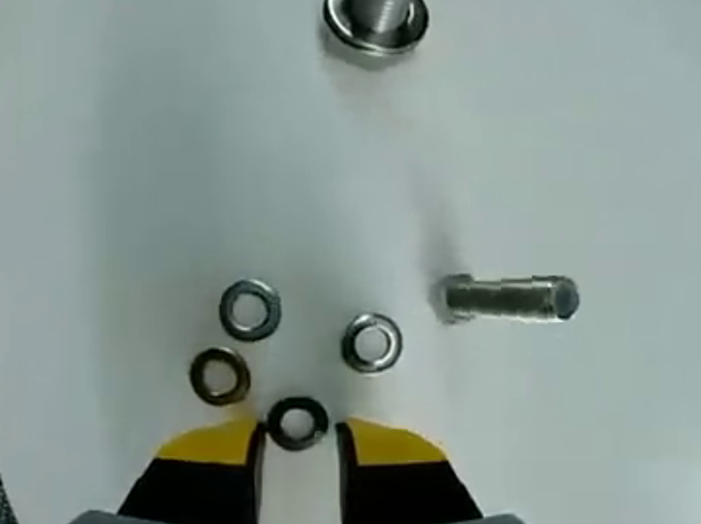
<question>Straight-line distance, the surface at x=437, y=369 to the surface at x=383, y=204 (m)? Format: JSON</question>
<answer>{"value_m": 0.06}</answer>
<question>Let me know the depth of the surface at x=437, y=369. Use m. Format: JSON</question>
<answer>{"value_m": 0.14}</answer>
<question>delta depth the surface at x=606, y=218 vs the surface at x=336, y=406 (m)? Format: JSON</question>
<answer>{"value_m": 0.02}</answer>
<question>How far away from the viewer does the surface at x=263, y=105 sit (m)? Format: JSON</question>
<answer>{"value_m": 0.13}</answer>
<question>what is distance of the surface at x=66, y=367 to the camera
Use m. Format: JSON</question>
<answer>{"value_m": 0.11}</answer>
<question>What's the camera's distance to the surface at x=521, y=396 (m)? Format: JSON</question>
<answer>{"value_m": 0.14}</answer>
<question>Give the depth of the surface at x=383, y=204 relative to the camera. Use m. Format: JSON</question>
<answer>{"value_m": 0.14}</answer>
